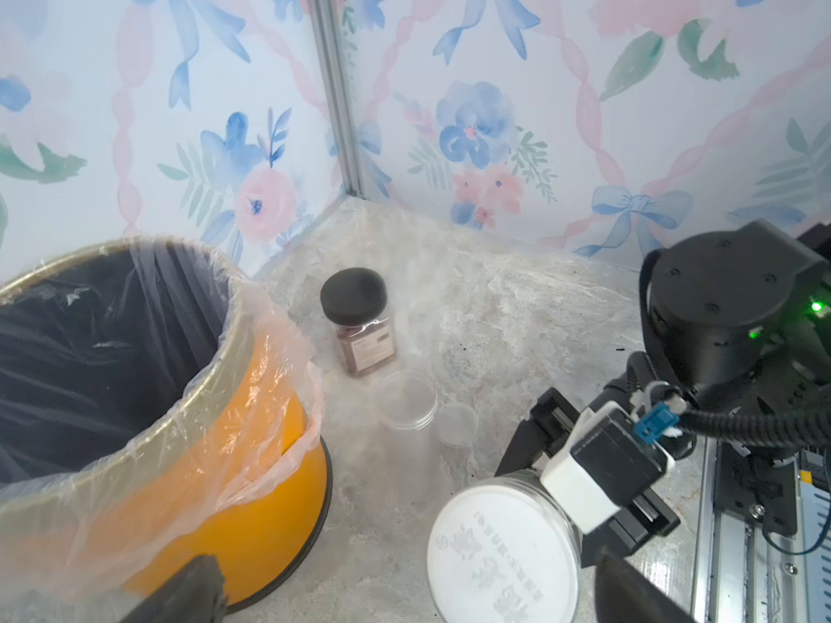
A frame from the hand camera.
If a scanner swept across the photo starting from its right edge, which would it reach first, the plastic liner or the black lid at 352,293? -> the black lid
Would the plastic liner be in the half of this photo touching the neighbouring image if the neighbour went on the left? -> yes
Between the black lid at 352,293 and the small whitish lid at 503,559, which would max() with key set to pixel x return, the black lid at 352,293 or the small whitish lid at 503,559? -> the small whitish lid
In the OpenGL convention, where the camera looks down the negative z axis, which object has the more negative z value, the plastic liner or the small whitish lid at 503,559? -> the plastic liner
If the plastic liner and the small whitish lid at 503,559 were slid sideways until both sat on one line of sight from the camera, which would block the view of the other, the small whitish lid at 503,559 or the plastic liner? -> the small whitish lid
